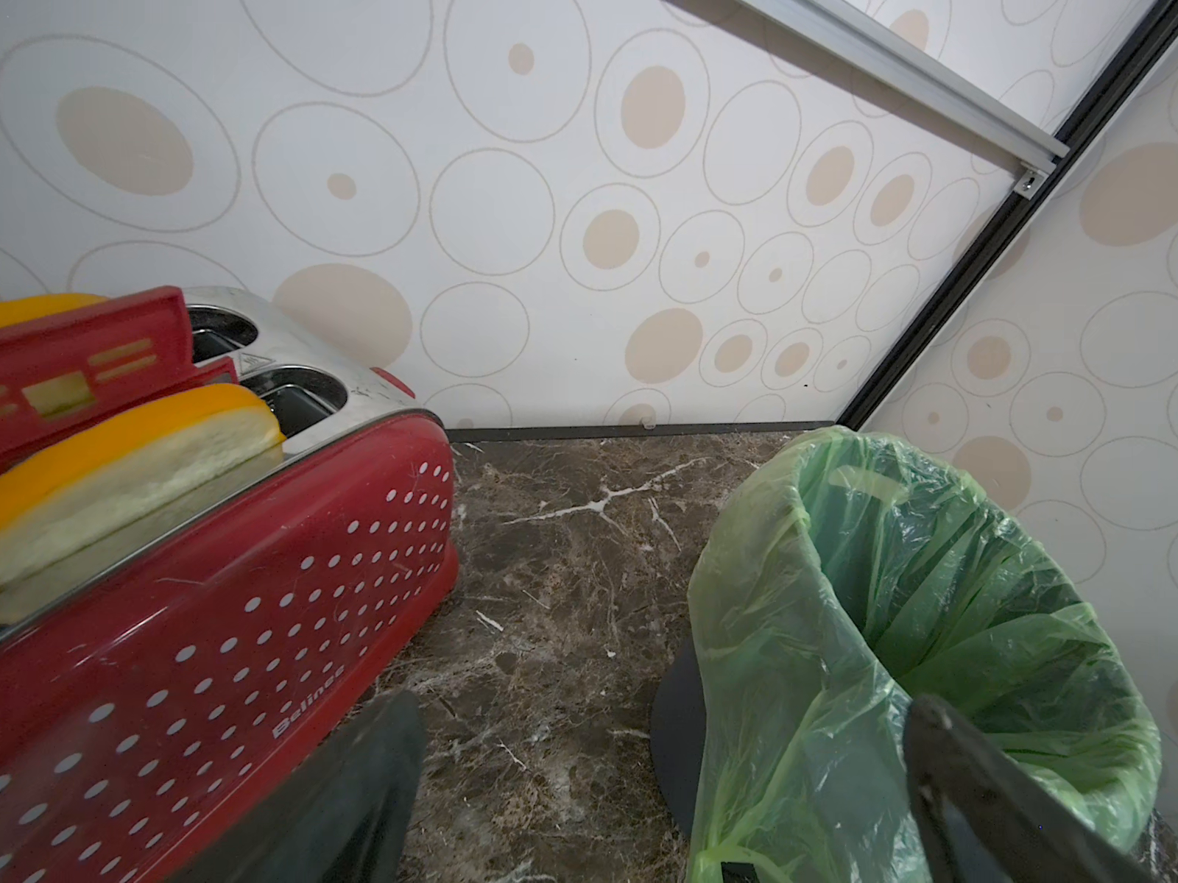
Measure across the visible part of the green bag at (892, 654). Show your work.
Physical size ≈ 22.0 cm
Opposite edges: (697, 656), (1117, 653)
Apparent size = √((1117 − 697)² + (656 − 653)²) = 420 px
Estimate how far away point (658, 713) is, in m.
0.390
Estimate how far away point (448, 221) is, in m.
0.414
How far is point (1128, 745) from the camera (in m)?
0.216
